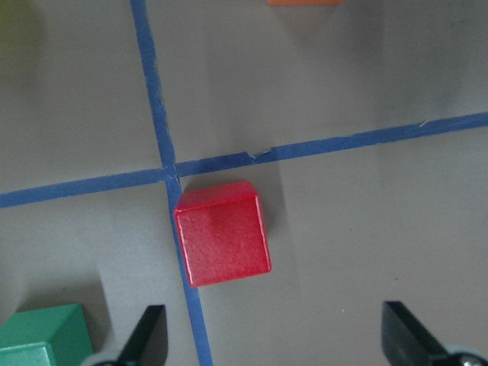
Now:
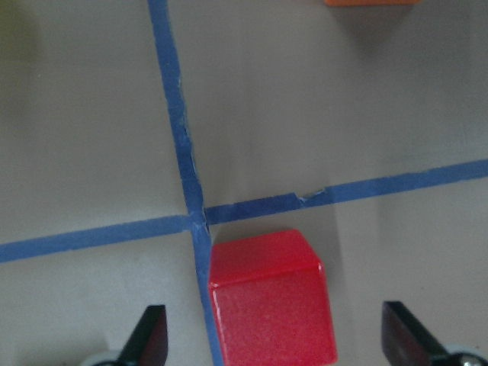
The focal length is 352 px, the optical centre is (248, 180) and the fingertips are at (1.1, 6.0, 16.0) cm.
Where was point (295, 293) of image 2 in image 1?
[238, 216]
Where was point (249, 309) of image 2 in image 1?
[204, 229]
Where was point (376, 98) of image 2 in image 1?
[310, 78]
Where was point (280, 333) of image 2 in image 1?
[228, 247]
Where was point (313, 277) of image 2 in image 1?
[251, 205]
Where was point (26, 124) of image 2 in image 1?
[34, 95]
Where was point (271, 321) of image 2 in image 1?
[221, 238]
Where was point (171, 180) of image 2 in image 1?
[149, 140]
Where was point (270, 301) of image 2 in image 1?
[220, 223]
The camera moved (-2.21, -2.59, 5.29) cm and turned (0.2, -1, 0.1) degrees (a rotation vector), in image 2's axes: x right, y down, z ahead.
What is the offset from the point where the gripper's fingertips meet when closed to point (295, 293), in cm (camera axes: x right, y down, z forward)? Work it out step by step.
Match in image 1: (238, 216)
Lens distortion: small
With the camera's turn undone = (238, 216) rotated by (-0.2, 1, -0.1) degrees = (244, 217)
Disparity in y = 217 - 293 = -76 px
Pixels from centre = 217 - 180 = 37 px
Depth = (focal length × move down - pixels from centre × move ahead) / disparity = (352 × (-2.59) - 37 × 5.29) / (-76) = (-911.68 - 195.73) / (-76) = -1107.41 / (-76) = 14.6 cm
Right of the camera = (x - centre x) × depth / focal length = (295 - 248) × 14.6 / 352 = 1.9 cm
Down from the camera = (y - centre y) × depth / focal length = (293 - 180) × 14.6 / 352 = 4.7 cm
From the fingertips = (right, down, depth) - fingertips = (1.9, 4.7, 14.6) - (1.1, 6.0, 16.0) = (0.8, -1.3, -1.4) cm
Is that point where the fingertips would close? maybe
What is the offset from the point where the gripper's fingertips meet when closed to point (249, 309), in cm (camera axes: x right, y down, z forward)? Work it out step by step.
Match in image 1: (204, 229)
Lens distortion: small
With the camera's turn undone = (204, 229) rotated by (-0.2, 1, -0.1) degrees = (210, 230)
Disparity in y = 230 - 309 = -79 px
Pixels from centre = 230 - 180 = 50 px
Depth = (focal length × move down - pixels from centre × move ahead) / disparity = (352 × (-2.59) - 50 × 5.29) / (-79) = (-911.68 - 264.5) / (-79) = -1176.18 / (-79) = 14.9 cm
Right of the camera = (x - centre x) × depth / focal length = (249 - 248) × 14.9 / 352 = 0.0 cm
Down from the camera = (y - centre y) × depth / focal length = (309 - 180) × 14.9 / 352 = 5.5 cm
From the fingertips = (right, down, depth) - fingertips = (0.0, 5.5, 14.9) - (1.1, 6.0, 16.0) = (-1.1, -0.5, -1.1) cm
Is that point where the fingertips would close? yes
